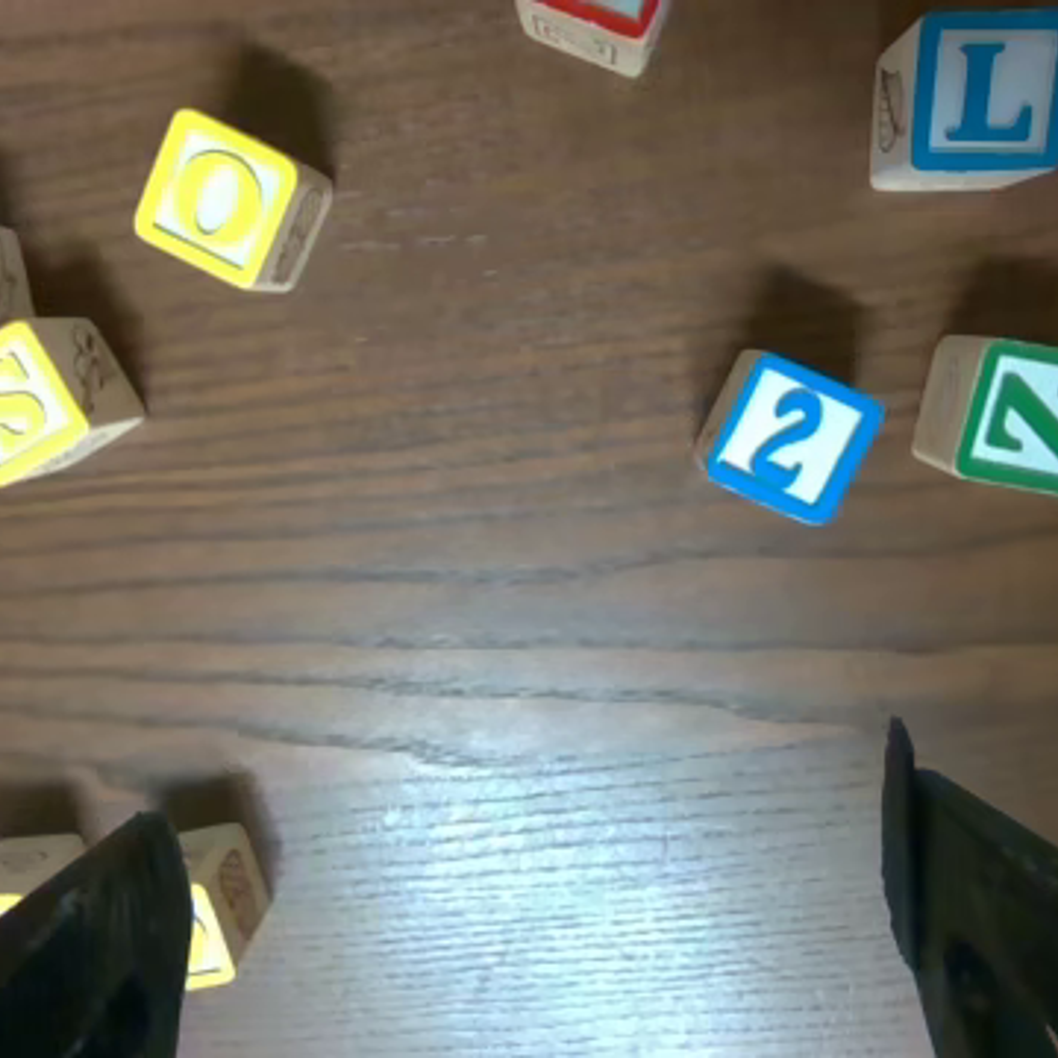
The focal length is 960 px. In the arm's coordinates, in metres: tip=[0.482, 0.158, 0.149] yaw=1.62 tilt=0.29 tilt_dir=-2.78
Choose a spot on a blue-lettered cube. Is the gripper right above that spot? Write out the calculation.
Blue-lettered cube: pixel (792, 427)
Spot straight below the gripper: (567, 566)
Error right in the image ≈ 0.049 m
Error up in the image ≈ 0.039 m
Image right, in the arm's axes = (cos(yaw), sin(yaw)) = (cos(1.62), sin(1.62)) = (-0.049, 0.999)
Image up, in the arm's axes = (-sin(yaw), cos(yaw)) = (-0.999, -0.049)
Move = error right · image right + error up · image up = 0.049 · (-0.049, 0.999) + 0.039 · (-0.999, -0.049) = (-0.041, 0.047) m
New position = tip + move = (0.482, 0.158) + (-0.041, 0.047) = (0.441, 0.205) m
Distance to move = √((-0.041)² + 0.047²) = 0.062 m
Lined up (within 0.02 m)? 0.062 ≥ 0.02, so no
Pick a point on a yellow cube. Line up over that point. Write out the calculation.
Yellow cube: pixel (236, 204)
Spot straight below the gripper: (567, 566)
Error right in the image ≈ -0.071 m
Error up in the image ≈ 0.085 m
Image right, in the arm's axes = (cos(yaw), sin(yaw)) = (cos(1.62), sin(1.62)) = (-0.049, 0.999)
Image up, in the arm's axes = (-sin(yaw), cos(yaw)) = (-0.999, -0.049)
Move = error right · image right + error up · image up = -0.071 · (-0.049, 0.999) + 0.085 · (-0.999, -0.049) = (-0.081, -0.075) m
New position = tip + move = (0.482, 0.158) + (-0.081, -0.075) = (0.401, 0.083) m
Distance to move = √((-0.081)² + (-0.075)²) = 0.110 m
Already lined up (within 0.02 m)? 0.110 ≥ 0.02, so no
